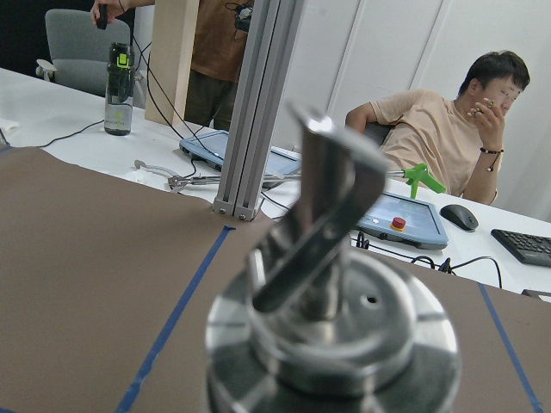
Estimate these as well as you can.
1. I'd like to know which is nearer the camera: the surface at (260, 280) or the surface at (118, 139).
the surface at (260, 280)
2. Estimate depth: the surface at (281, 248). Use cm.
16.9 cm
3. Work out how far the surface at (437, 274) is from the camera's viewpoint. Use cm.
62.3 cm
